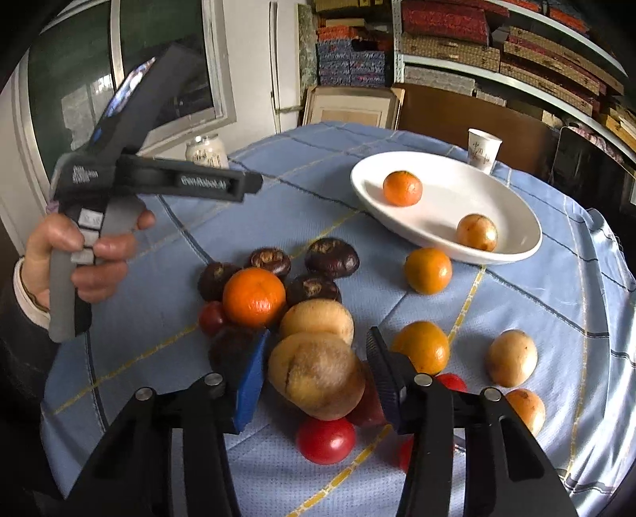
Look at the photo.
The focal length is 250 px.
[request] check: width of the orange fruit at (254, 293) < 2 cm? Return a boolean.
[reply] false
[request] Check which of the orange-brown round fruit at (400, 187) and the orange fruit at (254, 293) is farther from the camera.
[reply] orange-brown round fruit
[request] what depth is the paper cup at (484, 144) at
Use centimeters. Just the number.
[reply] 33.8
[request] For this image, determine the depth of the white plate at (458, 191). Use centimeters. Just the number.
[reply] 31.6
